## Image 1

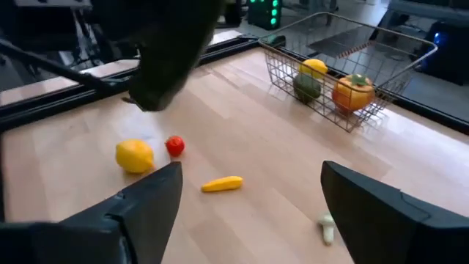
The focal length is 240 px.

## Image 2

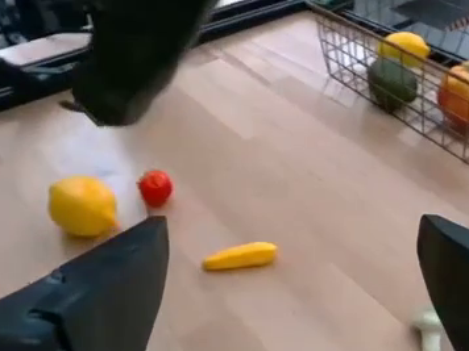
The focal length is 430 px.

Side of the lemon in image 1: left.
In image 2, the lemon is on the left.
